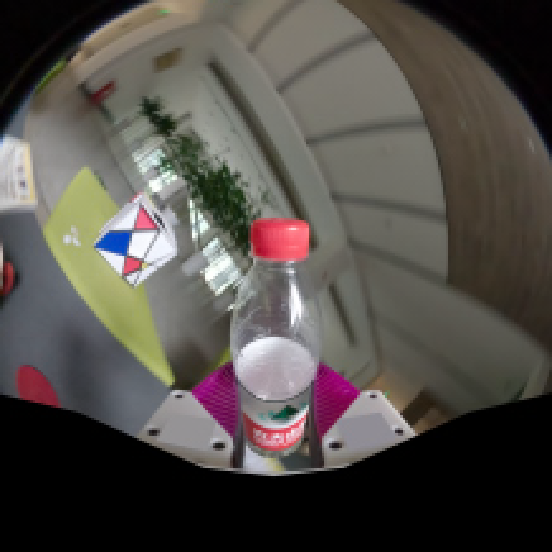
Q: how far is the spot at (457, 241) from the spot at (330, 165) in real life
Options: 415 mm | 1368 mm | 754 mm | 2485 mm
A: 2485 mm
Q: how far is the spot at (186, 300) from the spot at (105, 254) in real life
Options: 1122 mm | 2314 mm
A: 2314 mm
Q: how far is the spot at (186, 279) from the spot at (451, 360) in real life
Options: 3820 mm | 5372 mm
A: 5372 mm
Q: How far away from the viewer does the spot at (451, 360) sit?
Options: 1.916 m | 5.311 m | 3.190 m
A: 3.190 m
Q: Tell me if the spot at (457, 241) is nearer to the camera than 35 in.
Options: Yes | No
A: No
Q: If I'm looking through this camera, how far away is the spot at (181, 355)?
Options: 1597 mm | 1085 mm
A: 1597 mm
